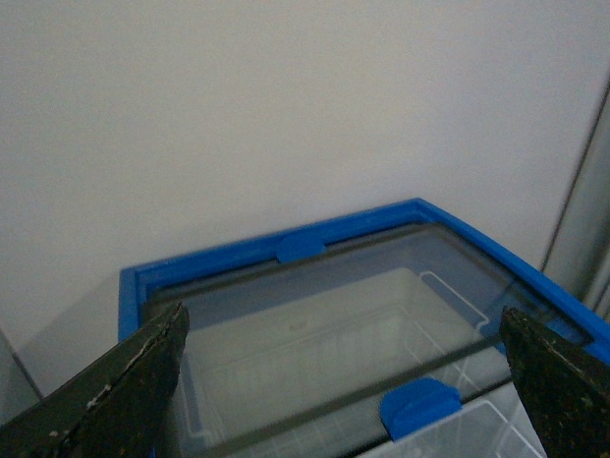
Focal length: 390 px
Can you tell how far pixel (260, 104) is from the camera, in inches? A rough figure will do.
21 inches.
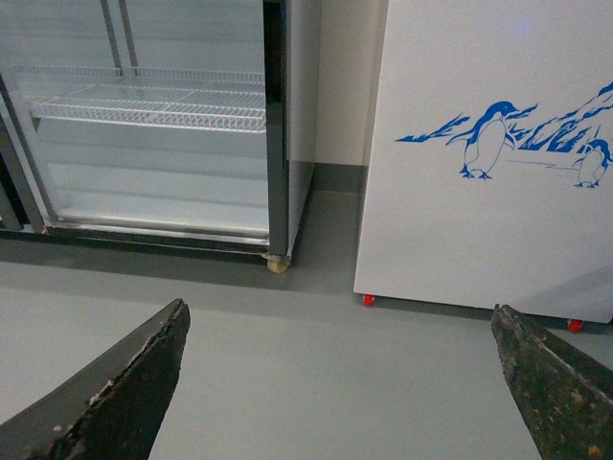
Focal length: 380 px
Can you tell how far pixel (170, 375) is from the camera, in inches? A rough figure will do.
3 inches.
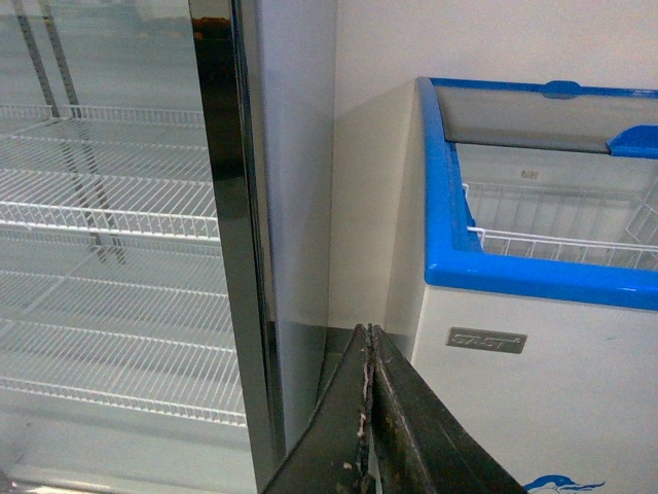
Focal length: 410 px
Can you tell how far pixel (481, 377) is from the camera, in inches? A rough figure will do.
16 inches.
